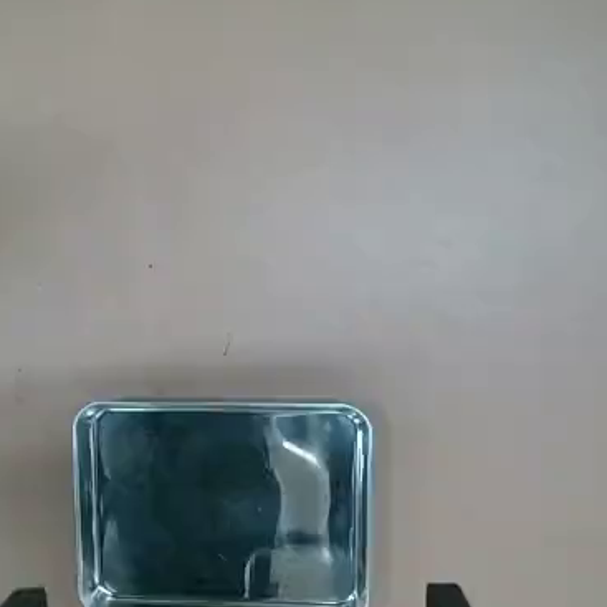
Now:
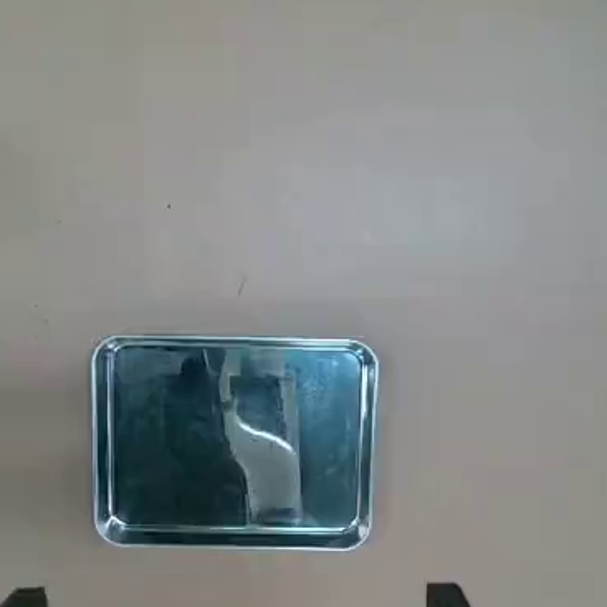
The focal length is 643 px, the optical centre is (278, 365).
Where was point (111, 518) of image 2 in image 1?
[98, 588]
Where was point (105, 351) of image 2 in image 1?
[85, 418]
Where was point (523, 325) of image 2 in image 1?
[532, 383]
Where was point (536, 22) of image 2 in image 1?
[537, 59]
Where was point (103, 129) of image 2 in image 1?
[83, 189]
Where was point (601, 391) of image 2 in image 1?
out of view
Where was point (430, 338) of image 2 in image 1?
[431, 398]
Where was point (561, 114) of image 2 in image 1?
[568, 156]
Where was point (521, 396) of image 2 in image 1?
[533, 460]
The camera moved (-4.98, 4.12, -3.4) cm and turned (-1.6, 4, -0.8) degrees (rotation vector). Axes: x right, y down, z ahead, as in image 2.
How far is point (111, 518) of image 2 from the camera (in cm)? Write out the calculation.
Same point in image 1: (98, 588)
Lens distortion: small
Without the rotation = (98, 588) rotated by (1.6, -4, 0.8) degrees = (47, 570)
Disparity in x = 47 - 111 = -64 px
Pixels from centre = 47 - 278 = -231 px
Depth = (focal length * move right - pixels from centre * move ahead) / disparity = (643 * (-4.98) - (-231) * (-3.4)) / (-64) = (-3202.14 - 785.4) / (-64) = -3987.54 / (-64) = 62.3 cm
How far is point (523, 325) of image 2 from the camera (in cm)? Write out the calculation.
Same point in image 1: (532, 383)
Lens distortion: small
Without the rotation = (532, 383) rotated by (1.6, -4, 0.8) degrees = (481, 368)
Disparity in y = 368 - 325 = 43 px
Pixels from centre = 368 - 365 = 3 px
Depth = (focal length * move down - pixels from centre * move ahead) / disparity = (643 * 4.12 - 3 * (-3.4)) / 43 = (2649.16 - (-10.2)) / 43 = 2659.36 / 43 = 61.8 cm
